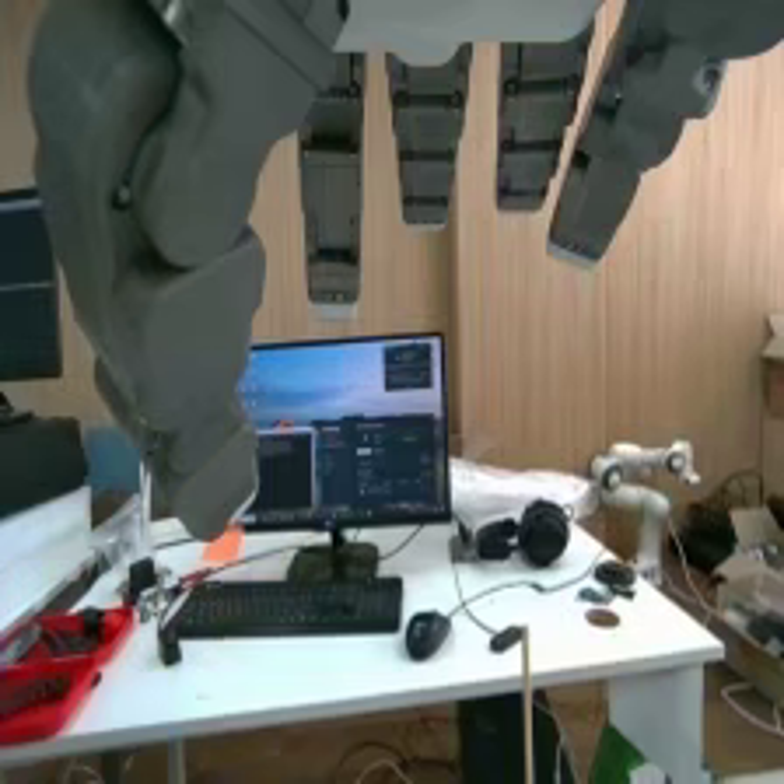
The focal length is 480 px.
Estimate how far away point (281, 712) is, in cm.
70.0
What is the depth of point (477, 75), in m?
2.57
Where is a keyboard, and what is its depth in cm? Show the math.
Position in the image: (211, 610)
Endpoints: (179, 611), (400, 606)
Size in pixels = √((400 − 179)² + (611 − 606)²) = 221 px
True size ≈ 43.3 cm
Distance from the camera = focal length × true size ÷ size in pixels = 480 × 43.3 ÷ 221 = 94.0 cm
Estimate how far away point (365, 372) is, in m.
1.07
